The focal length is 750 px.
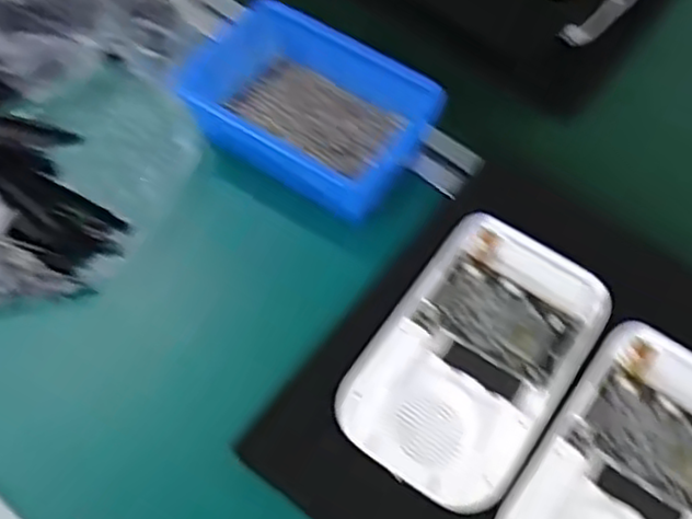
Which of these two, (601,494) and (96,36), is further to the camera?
(96,36)

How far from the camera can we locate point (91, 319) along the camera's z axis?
47.7cm

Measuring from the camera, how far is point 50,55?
20.14 inches

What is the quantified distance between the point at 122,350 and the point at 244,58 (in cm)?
20.3

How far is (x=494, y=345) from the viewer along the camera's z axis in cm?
42.0

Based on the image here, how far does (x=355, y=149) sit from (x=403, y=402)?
0.570 ft

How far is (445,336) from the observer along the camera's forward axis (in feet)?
1.389

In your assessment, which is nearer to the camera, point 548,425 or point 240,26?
point 548,425

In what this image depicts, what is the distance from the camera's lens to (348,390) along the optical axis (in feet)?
1.317

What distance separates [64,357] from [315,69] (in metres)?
0.243

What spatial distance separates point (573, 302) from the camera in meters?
0.423

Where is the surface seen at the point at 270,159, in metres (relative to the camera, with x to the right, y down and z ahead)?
(-0.047, -0.064, 0.483)

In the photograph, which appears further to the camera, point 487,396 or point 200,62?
point 200,62

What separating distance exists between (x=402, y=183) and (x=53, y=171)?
0.746 feet

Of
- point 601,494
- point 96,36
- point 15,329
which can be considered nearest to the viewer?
point 601,494

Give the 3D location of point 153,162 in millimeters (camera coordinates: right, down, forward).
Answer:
(-122, -62, 494)

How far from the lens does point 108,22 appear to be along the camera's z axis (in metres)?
0.528

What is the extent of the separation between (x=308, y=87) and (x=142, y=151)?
116 mm

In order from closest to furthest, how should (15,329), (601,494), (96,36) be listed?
1. (601,494)
2. (15,329)
3. (96,36)

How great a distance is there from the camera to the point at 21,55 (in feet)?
1.655

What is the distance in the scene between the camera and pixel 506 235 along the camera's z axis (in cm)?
44.0

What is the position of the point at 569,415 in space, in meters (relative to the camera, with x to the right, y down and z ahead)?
(0.120, 0.083, 0.392)

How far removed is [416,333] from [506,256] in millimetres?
73
